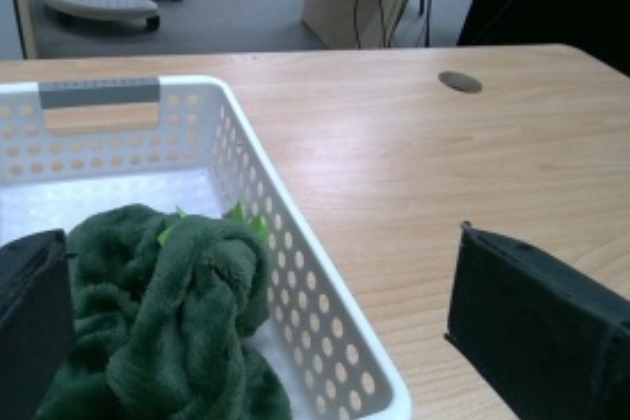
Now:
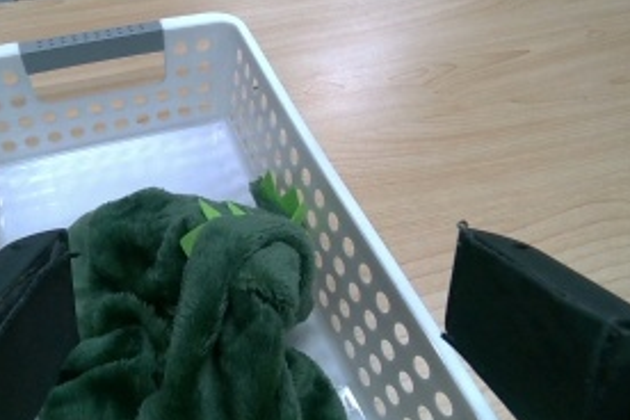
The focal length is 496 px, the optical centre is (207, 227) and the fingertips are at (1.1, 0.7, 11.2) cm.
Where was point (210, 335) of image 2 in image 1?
[175, 299]
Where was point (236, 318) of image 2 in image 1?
[197, 290]
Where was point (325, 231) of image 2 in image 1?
[282, 250]
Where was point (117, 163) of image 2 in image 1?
[109, 195]
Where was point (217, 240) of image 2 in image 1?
[188, 230]
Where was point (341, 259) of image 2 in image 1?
[293, 272]
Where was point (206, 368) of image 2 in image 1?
[169, 326]
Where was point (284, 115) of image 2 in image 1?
[254, 155]
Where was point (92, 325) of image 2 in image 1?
[75, 310]
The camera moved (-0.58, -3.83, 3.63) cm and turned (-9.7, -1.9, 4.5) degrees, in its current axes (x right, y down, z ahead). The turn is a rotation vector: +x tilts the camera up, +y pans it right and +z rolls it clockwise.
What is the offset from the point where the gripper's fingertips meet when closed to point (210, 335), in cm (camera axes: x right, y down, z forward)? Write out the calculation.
Same point in image 1: (175, 299)
Lens distortion: small
Without the rotation = (175, 299) rotated by (9.7, 1.9, -4.5) degrees = (194, 216)
Disparity in y = 216 − 335 = -119 px
Pixels from centre = 216 − 227 = -11 px
Depth = (focal length × move down − pixels from centre × move ahead) ÷ disparity = (496 × (-3.83) − (-11) × 3.63) ÷ (-119) = (-1899.68 − (-39.93)) ÷ (-119) = -1859.75 ÷ (-119) = 15.6 cm
Right of the camera = (x − centre x) × depth ÷ focal length = (210 − 207) × 15.6 ÷ 496 = 0.1 cm
Down from the camera = (y − centre y) × depth ÷ focal length = (335 − 227) × 15.6 ÷ 496 = 3.4 cm
Offset = (right, down, depth) − fingertips = (0.1, 3.4, 15.6) − (1.1, 0.7, 11.2) = (-1.0, 2.7, 4.4) cm
Between the fingers? no
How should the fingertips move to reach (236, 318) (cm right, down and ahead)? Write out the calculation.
Same point in image 1: (197, 290)
Lens distortion: small
Without the rotation = (197, 290) rotated by (9.7, 1.9, -4.5) degrees = (215, 206)
Disparity in y = 206 − 318 = -112 px
Pixels from centre = 206 − 227 = -21 px
Depth = (focal length × move down − pixels from centre × move ahead) ÷ disparity = (496 × (-3.83) − (-21) × 3.63) ÷ (-112) = (-1899.68 − (-76.23)) ÷ (-112) = -1823.45 ÷ (-112) = 16.3 cm
Right of the camera = (x − centre x) × depth ÷ focal length = (236 − 207) × 16.3 ÷ 496 = 1.0 cm
Down from the camera = (y − centre y) × depth ÷ focal length = (318 − 227) × 16.3 ÷ 496 = 3.0 cm
Offset = (right, down, depth) − fingertips = (1.0, 3.0, 16.3) − (1.1, 0.7, 11.2) = (-0.1, 2.3, 5.1) cm
Between the fingers? no
